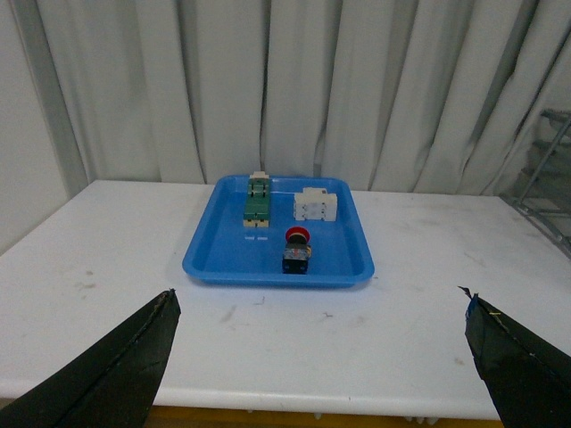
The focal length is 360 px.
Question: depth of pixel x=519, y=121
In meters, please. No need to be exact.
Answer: Roughly 0.63 m

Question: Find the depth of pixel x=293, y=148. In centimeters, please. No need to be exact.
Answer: Roughly 69 cm

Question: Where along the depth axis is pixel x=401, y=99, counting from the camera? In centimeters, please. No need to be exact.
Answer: Roughly 62 cm

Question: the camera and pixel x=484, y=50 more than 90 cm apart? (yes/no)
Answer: No

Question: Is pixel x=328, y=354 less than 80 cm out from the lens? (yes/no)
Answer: Yes

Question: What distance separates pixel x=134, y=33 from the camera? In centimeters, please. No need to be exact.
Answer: Roughly 58 cm

